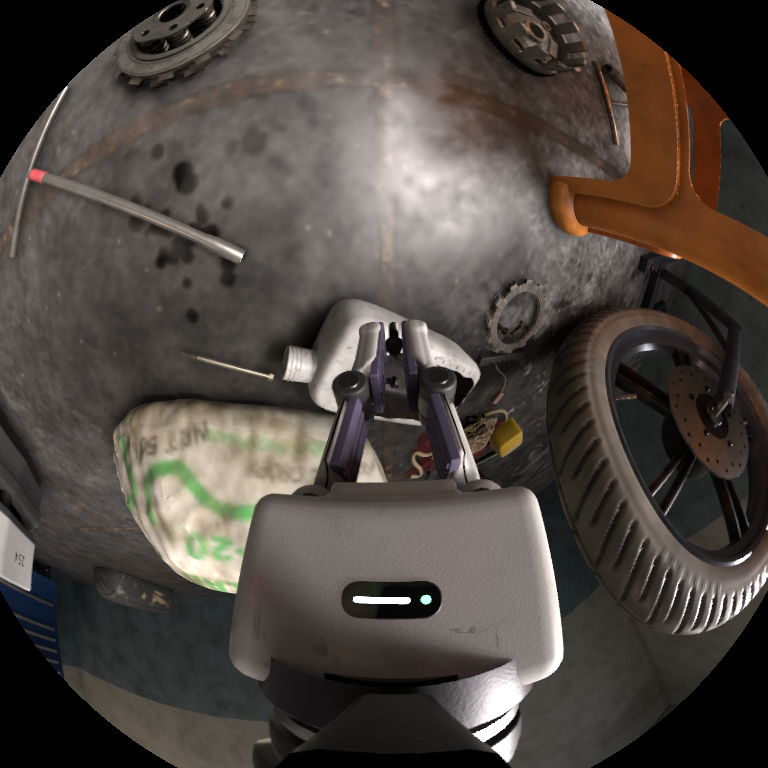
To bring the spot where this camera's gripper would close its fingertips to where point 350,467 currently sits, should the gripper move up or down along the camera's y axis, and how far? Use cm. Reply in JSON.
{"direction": "down", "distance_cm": 4.4}

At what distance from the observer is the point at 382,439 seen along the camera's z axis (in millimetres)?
417

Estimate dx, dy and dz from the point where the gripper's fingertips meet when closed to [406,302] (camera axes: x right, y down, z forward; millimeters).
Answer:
(19, -72, 135)

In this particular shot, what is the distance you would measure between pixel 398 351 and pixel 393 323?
24 millimetres

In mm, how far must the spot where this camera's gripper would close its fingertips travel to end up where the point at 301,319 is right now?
145

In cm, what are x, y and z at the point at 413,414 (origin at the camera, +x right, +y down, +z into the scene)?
(3.8, 3.9, 33.6)

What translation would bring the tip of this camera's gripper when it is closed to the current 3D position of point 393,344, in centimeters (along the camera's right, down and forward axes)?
(0.0, -0.6, 0.3)

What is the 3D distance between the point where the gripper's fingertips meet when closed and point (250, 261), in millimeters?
158

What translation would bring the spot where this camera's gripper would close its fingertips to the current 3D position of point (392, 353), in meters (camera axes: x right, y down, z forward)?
(-0.001, -0.001, 0.007)

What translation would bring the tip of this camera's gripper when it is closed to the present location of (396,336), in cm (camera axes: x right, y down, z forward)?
(0.1, -1.1, 0.5)

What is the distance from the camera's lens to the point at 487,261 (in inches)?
10.48

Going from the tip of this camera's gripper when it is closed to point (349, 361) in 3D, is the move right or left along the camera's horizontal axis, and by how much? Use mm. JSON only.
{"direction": "left", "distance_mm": 34}

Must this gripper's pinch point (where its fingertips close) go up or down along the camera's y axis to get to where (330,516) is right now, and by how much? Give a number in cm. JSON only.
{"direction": "down", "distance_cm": 4.4}

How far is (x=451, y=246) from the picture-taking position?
0.792 ft

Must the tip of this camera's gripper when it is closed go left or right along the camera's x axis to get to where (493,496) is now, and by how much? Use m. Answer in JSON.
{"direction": "right", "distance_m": 0.020}

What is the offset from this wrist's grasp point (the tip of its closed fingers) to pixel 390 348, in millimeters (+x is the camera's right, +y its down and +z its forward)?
(-2, -4, 5)

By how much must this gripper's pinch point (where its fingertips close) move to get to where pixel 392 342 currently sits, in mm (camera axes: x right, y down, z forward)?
(-1, -7, 3)

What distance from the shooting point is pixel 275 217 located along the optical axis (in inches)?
6.77
